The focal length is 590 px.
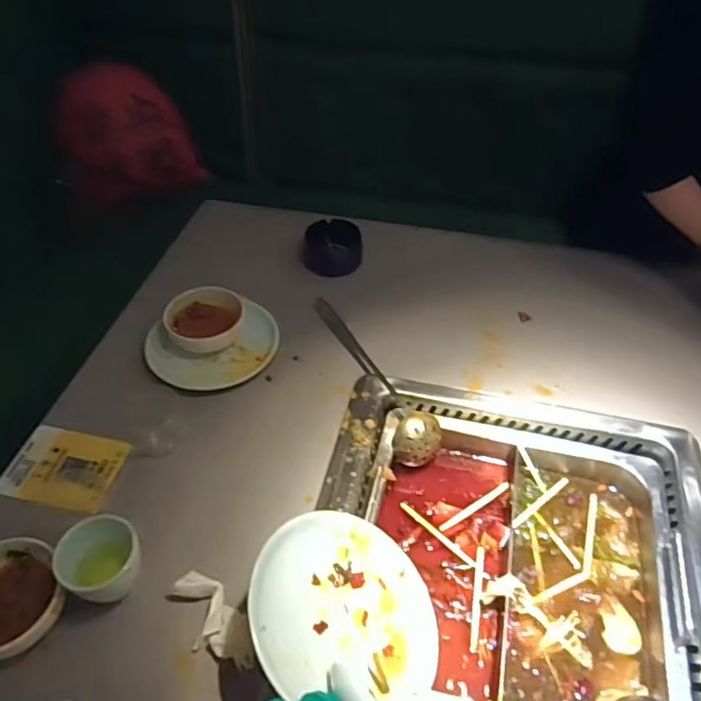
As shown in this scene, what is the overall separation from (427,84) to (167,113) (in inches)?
30.56

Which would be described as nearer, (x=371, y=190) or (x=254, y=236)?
(x=254, y=236)

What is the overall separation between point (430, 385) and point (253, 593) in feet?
1.247

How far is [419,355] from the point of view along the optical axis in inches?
32.20

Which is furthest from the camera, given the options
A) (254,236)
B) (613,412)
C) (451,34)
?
(451,34)

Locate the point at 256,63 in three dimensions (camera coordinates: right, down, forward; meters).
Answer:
(-0.270, -0.822, 1.697)

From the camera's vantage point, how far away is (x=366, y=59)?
1.782 meters

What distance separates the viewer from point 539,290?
93.9 centimetres

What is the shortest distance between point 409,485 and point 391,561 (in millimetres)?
183

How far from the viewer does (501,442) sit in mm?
749

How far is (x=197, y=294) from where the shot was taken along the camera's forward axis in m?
0.849

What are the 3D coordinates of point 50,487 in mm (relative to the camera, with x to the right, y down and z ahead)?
(-347, 158, 683)

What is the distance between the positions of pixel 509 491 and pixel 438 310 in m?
0.295

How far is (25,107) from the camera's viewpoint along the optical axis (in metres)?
1.508

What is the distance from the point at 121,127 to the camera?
1.613 metres

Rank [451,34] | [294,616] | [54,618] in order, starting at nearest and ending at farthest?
[294,616] < [54,618] < [451,34]

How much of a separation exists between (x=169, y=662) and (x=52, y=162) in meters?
1.403

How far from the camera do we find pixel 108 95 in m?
1.569

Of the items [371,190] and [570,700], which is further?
[371,190]

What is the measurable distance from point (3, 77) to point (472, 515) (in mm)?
1506

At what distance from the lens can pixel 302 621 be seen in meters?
0.495

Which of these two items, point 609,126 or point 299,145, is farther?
point 299,145

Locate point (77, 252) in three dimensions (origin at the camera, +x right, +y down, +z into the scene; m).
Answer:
(-0.740, -0.266, 1.605)
